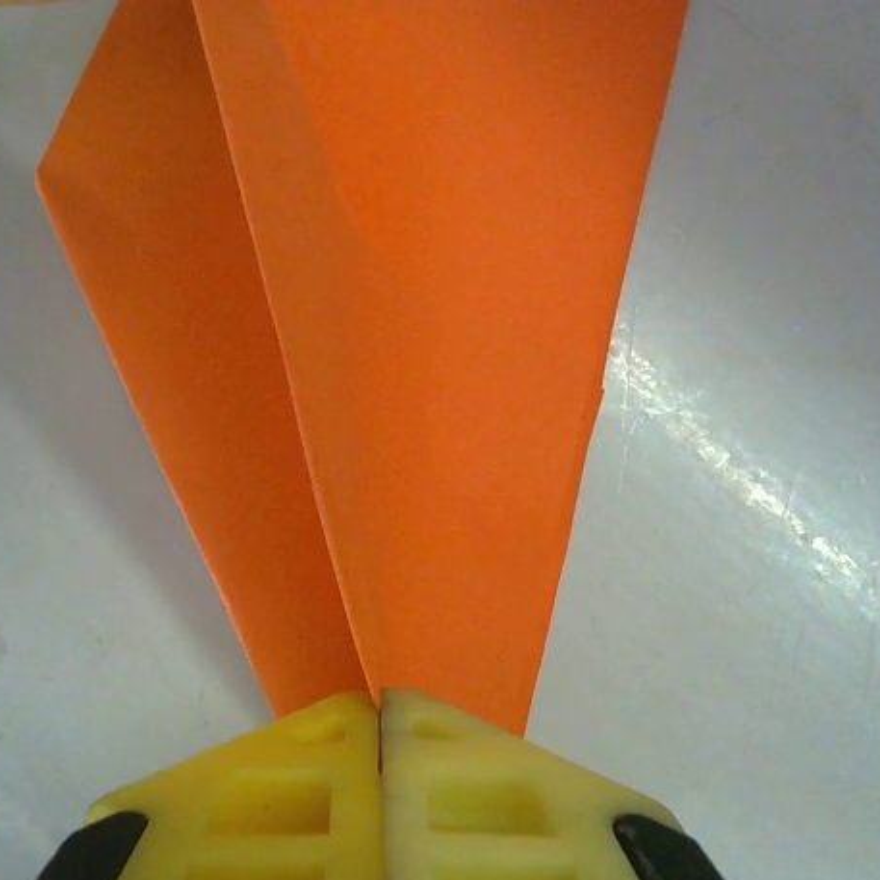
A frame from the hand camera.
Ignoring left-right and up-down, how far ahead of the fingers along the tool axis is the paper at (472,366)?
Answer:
about 43 mm
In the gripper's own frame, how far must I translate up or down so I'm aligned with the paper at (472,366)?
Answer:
33 mm up
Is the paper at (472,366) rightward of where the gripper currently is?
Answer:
yes
